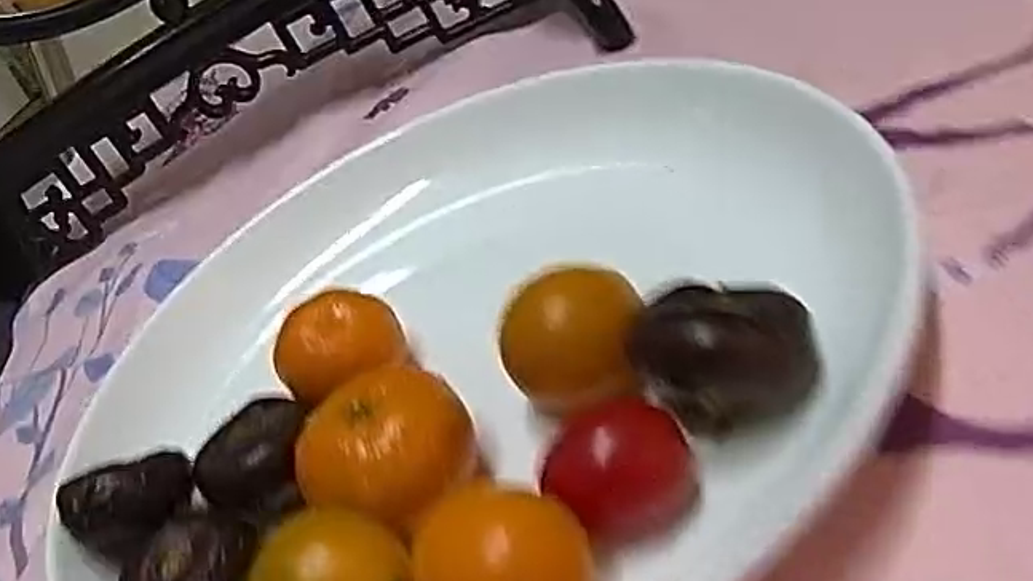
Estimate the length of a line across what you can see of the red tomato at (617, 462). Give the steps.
Actual span ~ 3.1 cm
Opposite edges: (568, 420), (679, 516)
Apparent span = sqrt((679 - 568)**2 + (516 - 420)**2) = 147 px
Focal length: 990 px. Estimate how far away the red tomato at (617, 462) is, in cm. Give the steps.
Distance = focal length * actual span / apparent span = 990 * 3.1 / 147 = 20.9 cm
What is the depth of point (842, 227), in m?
0.238
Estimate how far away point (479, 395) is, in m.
0.280
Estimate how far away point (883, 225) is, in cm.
21.5
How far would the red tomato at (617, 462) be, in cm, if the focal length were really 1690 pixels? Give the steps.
Distance = focal length * actual span / apparent span = 1690 * 3.1 / 147 = 35.6 cm
